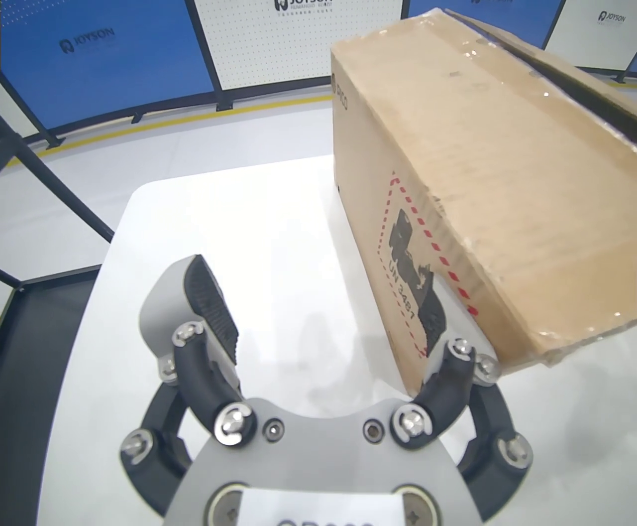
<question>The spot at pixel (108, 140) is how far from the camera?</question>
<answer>roughly 171 cm</answer>
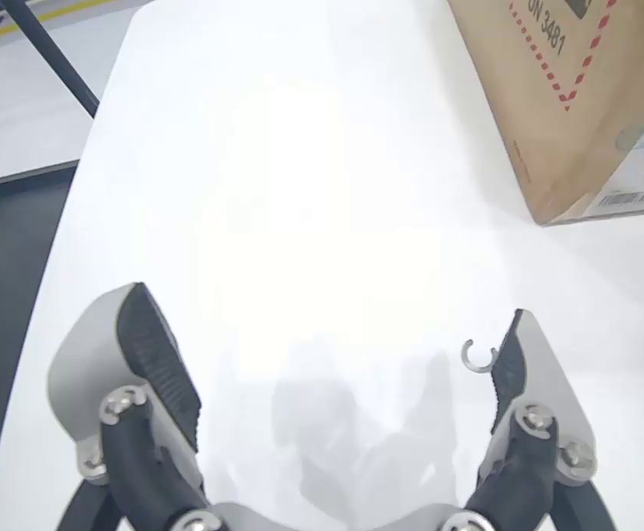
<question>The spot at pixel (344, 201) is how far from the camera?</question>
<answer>roughly 25 cm</answer>
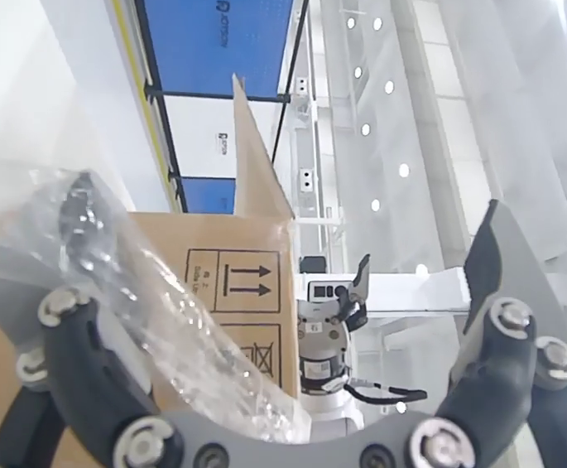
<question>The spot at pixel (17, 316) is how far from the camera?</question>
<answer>roughly 8 cm</answer>
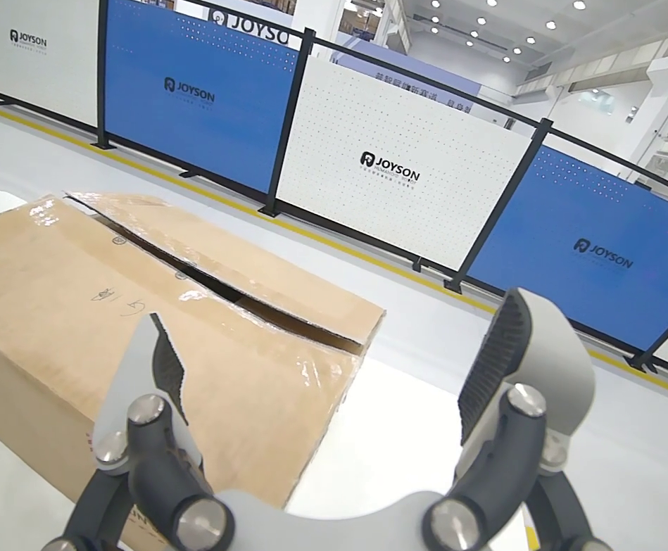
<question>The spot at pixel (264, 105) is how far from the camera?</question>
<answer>roughly 225 cm</answer>
